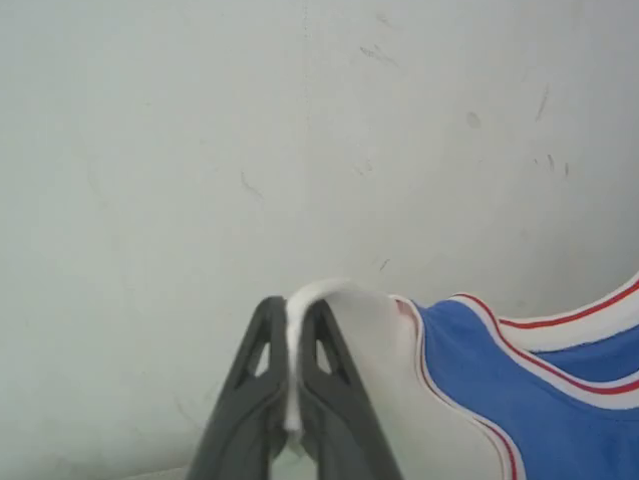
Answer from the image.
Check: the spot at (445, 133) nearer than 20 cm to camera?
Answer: No
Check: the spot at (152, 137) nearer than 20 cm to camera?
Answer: No
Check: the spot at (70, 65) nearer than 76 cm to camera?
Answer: Yes
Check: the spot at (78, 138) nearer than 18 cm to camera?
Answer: No
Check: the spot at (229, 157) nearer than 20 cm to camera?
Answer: No
